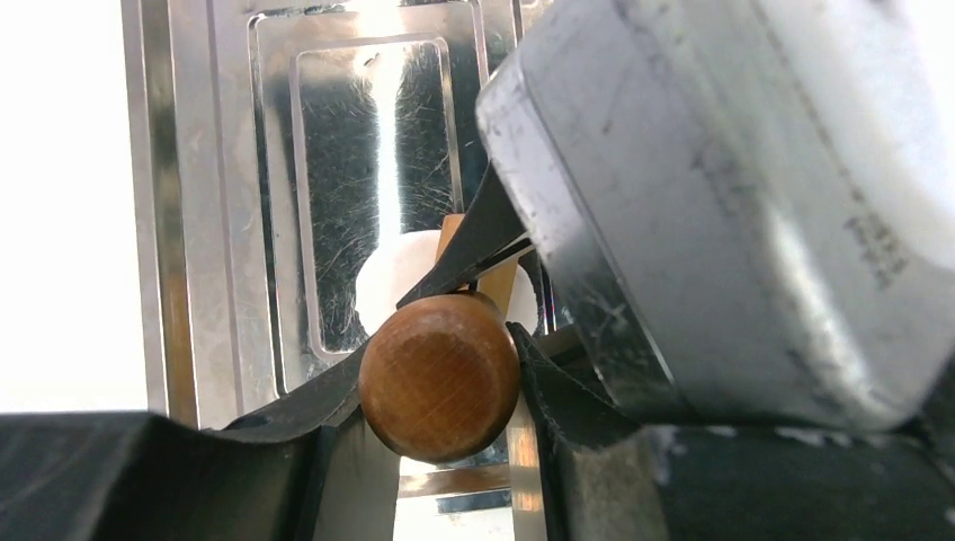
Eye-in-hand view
Assuming the axes x right, y down, z forward, what is the location of the wooden rolling pin in m relative to the camera? (-0.007, 0.019, 0.091)
Estimate the camera-relative 3D coordinates of the thin white roundish dumpling wrapper. Units: m. Axes: x right, y down, z forward. (-0.041, -0.008, 0.269)
